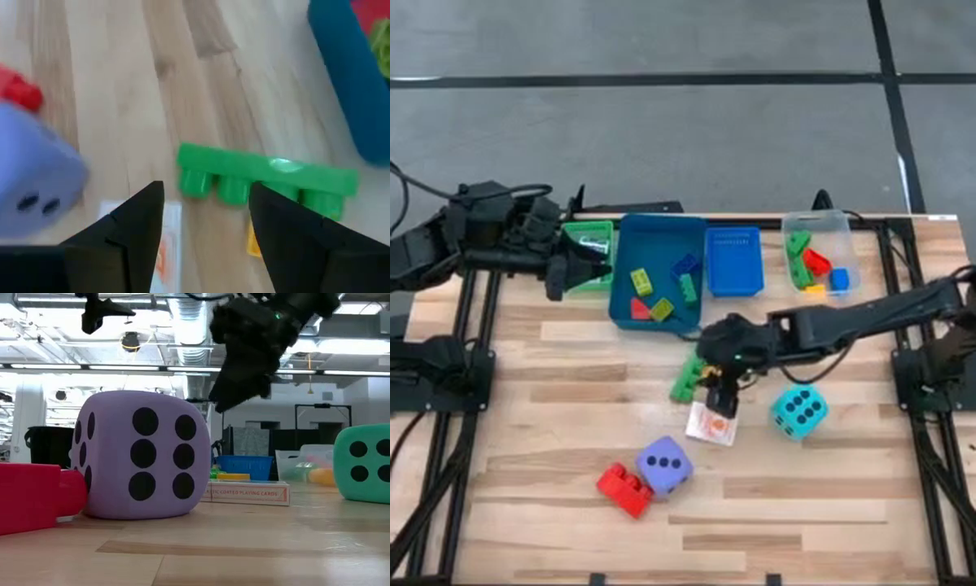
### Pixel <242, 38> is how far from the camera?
0.261m.

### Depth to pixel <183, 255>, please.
0.210m.

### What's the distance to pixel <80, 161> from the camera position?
0.217m.

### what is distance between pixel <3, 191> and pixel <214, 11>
0.247m.

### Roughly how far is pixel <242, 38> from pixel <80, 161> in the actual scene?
0.191m.

